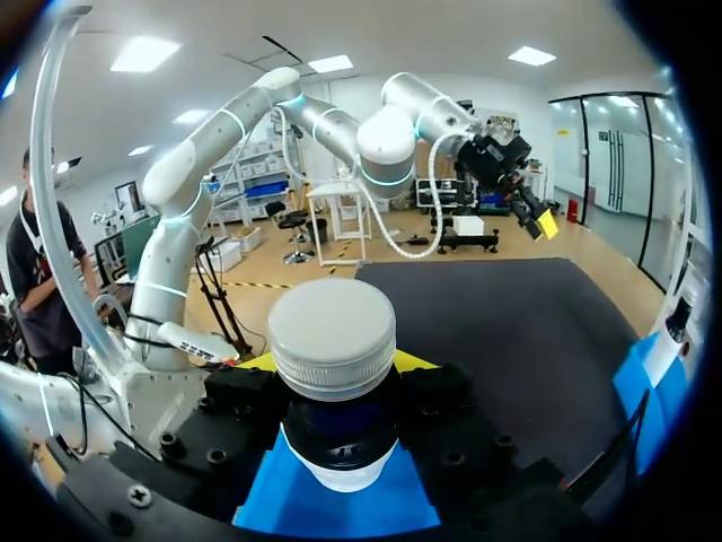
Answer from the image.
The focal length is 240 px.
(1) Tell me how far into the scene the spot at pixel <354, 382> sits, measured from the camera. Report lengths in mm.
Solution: 69 millimetres
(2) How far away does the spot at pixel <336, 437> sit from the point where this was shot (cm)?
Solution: 7.7 centimetres
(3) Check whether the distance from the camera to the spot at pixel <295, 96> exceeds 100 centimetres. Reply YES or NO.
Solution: NO
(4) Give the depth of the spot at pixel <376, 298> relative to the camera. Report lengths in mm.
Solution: 85 millimetres
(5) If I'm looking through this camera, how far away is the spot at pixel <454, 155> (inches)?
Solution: 13.0 inches
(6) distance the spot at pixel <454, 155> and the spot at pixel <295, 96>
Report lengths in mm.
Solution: 443 millimetres
